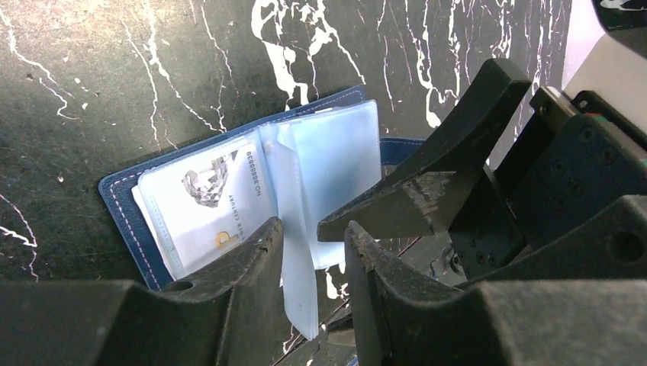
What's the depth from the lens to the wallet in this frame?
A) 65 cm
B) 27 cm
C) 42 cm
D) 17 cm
D
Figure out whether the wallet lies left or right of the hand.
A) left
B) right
A
